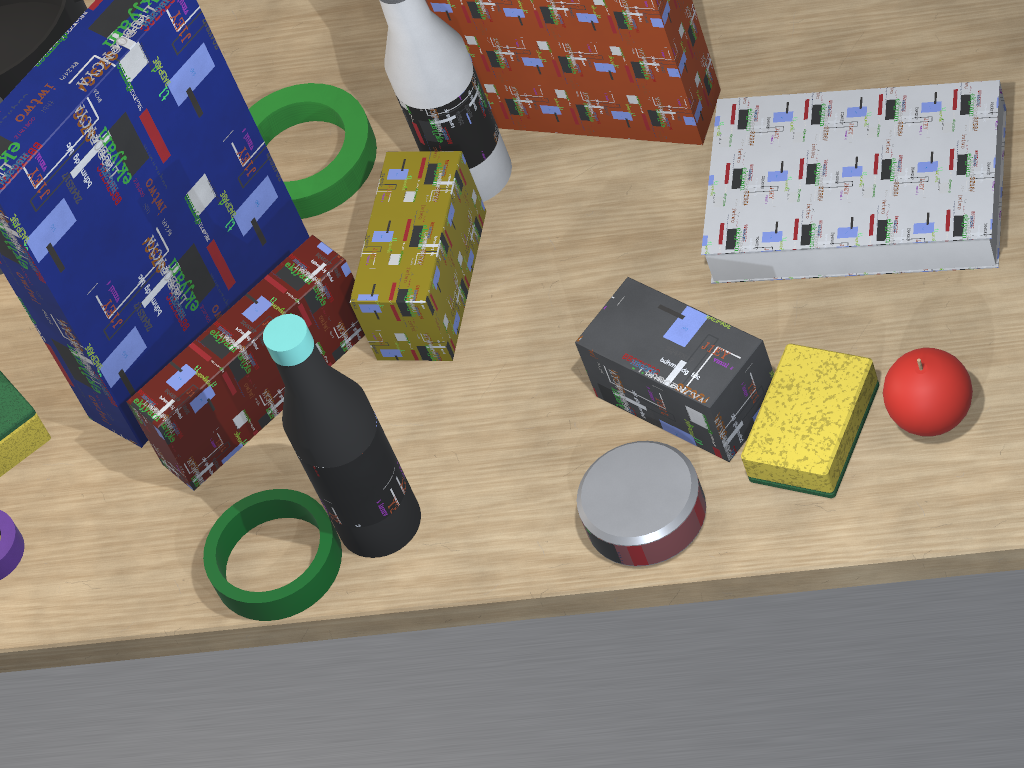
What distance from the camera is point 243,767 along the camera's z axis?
351.5 cm

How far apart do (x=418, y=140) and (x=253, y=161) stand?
0.126 metres

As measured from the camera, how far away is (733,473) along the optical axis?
2624 mm

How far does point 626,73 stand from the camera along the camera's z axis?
2748 millimetres

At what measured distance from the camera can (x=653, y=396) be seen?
262.3 cm

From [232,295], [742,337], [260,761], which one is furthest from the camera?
[260,761]

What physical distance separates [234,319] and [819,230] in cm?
41.9

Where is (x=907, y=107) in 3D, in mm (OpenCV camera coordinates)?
(283, -198, 2725)

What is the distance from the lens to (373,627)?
2.647m

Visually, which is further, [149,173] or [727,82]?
[727,82]

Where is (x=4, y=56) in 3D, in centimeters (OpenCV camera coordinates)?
(-40.2, -26.0, 301.9)

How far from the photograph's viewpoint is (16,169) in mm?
2534

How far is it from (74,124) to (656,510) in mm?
471

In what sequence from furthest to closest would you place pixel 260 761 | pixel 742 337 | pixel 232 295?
1. pixel 260 761
2. pixel 232 295
3. pixel 742 337

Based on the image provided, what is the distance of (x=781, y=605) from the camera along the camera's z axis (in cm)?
347.2

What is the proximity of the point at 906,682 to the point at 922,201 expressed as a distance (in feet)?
2.702

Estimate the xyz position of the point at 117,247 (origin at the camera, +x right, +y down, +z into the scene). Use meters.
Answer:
(-0.274, -0.095, 2.647)

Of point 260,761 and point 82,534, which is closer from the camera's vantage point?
point 82,534

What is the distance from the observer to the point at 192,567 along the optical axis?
2.692 metres

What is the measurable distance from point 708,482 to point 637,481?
57 mm

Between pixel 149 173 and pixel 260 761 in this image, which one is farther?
pixel 260 761

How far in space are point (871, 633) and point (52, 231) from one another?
3.638 ft

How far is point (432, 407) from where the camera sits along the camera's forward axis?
272.0 centimetres
